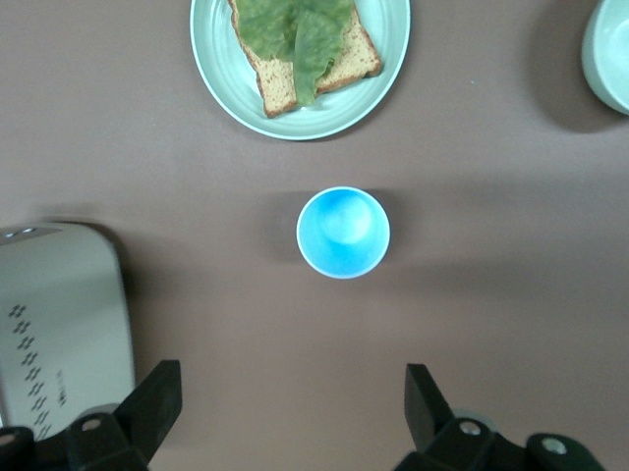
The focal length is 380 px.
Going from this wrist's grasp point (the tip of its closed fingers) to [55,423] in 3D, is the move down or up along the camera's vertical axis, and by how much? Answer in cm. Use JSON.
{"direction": "down", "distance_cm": 9.4}

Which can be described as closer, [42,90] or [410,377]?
[410,377]

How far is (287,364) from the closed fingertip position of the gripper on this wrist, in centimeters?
28.4

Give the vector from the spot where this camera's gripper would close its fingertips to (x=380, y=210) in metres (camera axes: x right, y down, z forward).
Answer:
(0.063, -0.087, 0.157)

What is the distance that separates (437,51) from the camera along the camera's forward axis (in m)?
0.354

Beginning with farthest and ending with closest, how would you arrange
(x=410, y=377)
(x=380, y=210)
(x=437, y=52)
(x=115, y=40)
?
(x=115, y=40) → (x=437, y=52) → (x=380, y=210) → (x=410, y=377)

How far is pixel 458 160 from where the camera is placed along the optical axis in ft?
1.221

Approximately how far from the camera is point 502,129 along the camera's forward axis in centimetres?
36.2

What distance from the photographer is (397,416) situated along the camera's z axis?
0.435m

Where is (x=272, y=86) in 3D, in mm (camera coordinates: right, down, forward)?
(-42, -142, 352)

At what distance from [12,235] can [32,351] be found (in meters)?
0.118

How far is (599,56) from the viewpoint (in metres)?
0.300

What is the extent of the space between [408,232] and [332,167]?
102 millimetres

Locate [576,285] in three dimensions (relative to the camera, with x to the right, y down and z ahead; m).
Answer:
(0.264, 0.046, 0.385)

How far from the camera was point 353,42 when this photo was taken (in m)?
0.337

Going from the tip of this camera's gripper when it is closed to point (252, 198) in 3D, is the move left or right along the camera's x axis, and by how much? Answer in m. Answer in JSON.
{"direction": "left", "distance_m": 0.059}

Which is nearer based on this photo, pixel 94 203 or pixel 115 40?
pixel 115 40

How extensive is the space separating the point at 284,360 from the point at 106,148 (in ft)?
0.995

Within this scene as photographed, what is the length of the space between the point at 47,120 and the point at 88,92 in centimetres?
5.8

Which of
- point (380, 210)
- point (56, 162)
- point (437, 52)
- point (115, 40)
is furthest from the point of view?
point (56, 162)

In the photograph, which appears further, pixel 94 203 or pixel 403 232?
pixel 94 203

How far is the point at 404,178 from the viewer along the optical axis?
381 mm

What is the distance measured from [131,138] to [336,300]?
27.8cm

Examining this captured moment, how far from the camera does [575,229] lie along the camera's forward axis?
374 mm

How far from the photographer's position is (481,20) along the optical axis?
34.5cm

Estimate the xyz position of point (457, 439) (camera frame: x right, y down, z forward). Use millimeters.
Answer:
(37, 53, 100)

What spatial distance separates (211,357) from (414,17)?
416 millimetres
